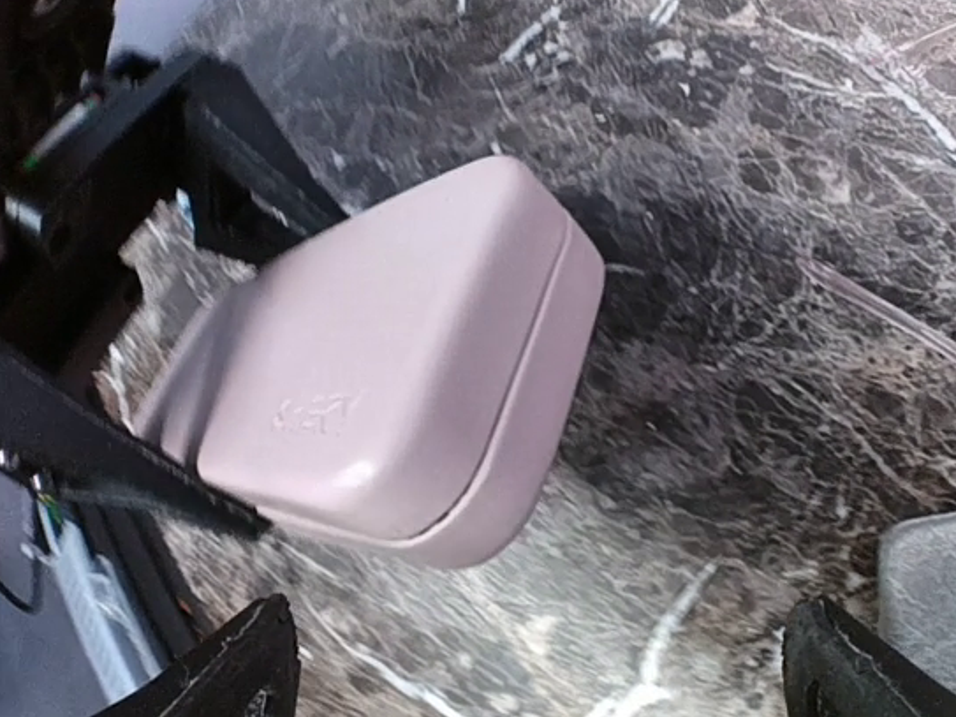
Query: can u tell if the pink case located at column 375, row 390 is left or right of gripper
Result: Left
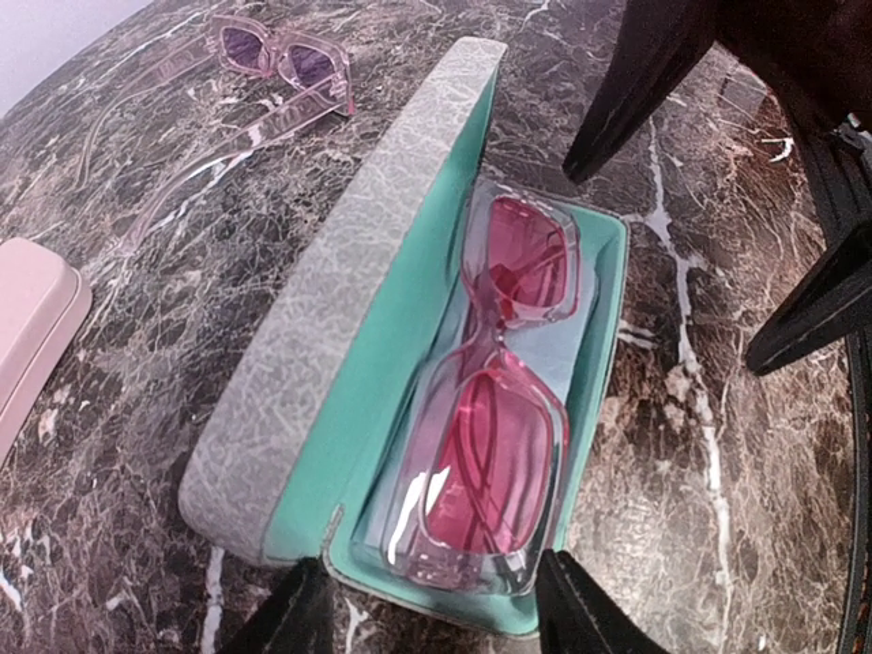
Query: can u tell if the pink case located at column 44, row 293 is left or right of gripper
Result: Left
